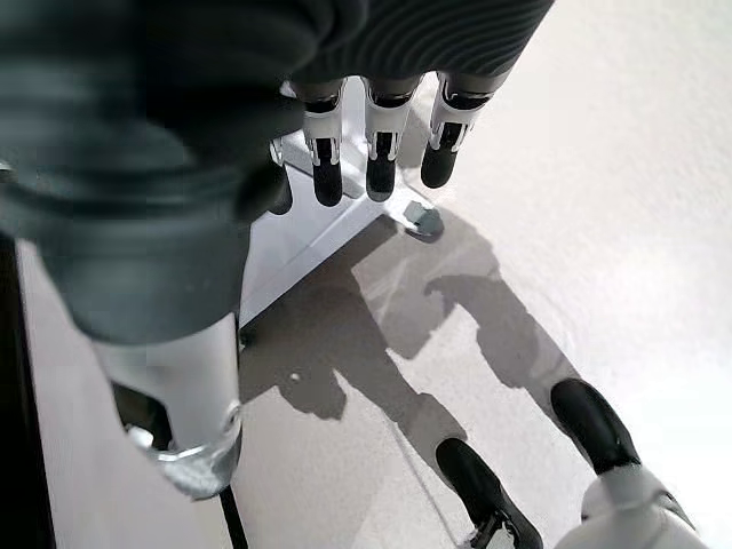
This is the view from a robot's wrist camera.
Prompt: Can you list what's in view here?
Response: Robotic hand parts, a white panel-like object, shadows, a pale surface

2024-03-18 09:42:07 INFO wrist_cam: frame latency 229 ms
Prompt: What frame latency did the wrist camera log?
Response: The wrist camera logged a frame latency of 229 ms.

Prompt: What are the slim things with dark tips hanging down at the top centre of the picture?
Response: Robot fingers

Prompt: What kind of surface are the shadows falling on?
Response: A pale, light-coloured floor

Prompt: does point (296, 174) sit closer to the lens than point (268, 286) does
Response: Yes.

